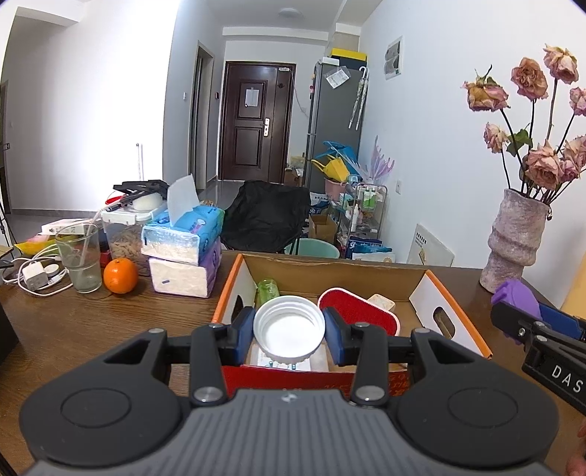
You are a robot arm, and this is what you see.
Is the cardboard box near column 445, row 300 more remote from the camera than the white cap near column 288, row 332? Yes
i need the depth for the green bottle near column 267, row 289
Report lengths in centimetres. 42.1
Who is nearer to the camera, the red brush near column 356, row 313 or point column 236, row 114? red brush near column 356, row 313
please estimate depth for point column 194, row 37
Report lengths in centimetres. 248.0
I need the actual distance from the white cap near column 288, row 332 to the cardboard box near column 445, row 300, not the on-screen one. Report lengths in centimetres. 34.0
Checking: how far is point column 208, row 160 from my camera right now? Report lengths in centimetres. 397.5
